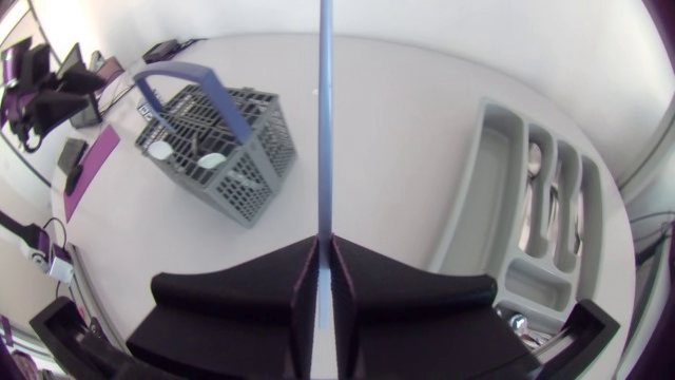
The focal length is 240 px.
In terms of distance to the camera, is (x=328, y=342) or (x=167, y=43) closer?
(x=328, y=342)

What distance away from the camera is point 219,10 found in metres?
0.676

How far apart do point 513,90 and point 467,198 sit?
347 mm

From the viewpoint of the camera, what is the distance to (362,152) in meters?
0.364

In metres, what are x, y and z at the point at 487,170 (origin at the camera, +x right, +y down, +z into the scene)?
(0.246, -0.011, 0.311)

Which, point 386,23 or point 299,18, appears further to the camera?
point 299,18

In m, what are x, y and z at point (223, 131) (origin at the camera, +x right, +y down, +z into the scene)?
(-0.123, -0.054, 0.259)

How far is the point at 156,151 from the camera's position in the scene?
0.239 metres

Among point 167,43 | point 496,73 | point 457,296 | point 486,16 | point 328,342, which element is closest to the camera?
point 457,296

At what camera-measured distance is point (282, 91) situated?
0.481 meters

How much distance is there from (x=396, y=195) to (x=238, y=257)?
23.0cm

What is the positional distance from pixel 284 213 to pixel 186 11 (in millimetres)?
1036

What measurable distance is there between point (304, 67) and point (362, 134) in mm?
263

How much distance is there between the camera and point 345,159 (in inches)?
14.18

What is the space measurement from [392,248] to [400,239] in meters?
0.016

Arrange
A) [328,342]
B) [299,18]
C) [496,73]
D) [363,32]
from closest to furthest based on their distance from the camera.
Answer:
[328,342] → [496,73] → [363,32] → [299,18]

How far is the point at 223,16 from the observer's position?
0.702 metres

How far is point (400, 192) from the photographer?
1.043ft

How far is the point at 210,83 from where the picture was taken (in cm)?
18.5

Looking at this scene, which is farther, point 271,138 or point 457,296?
point 271,138

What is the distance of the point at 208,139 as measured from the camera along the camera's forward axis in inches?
10.17

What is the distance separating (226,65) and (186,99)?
350 millimetres

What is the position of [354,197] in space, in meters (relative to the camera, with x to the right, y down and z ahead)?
(0.037, 0.027, 0.324)
